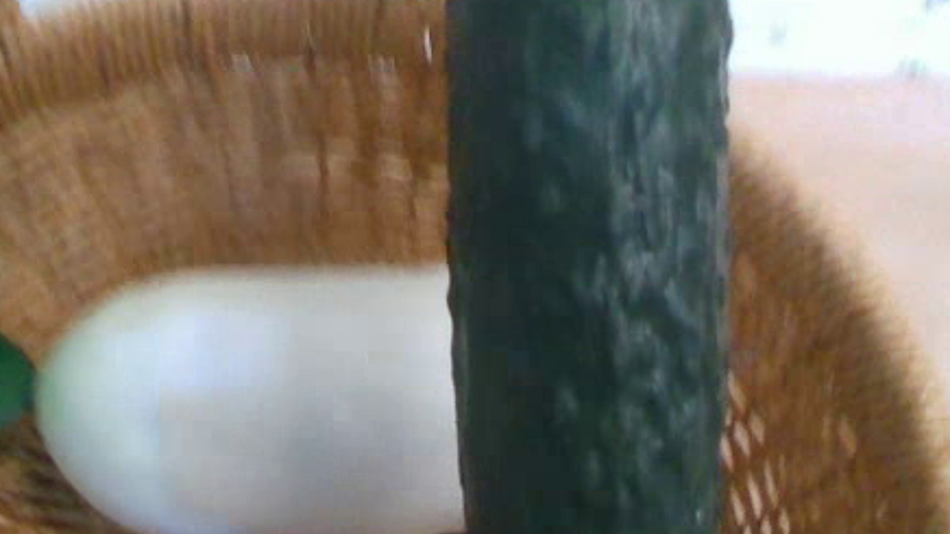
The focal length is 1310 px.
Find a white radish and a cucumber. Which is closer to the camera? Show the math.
White radish: at (256, 408), depth ≈ 25.9 cm
Cucumber: at (589, 299), depth ≈ 13.2 cm
Compare the depths: 13.2 < 25.9
Closer: cucumber
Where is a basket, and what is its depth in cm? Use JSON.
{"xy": [179, 192], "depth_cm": 32.0}
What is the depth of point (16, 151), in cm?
29.9
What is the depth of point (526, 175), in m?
0.132
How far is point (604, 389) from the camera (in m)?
0.133
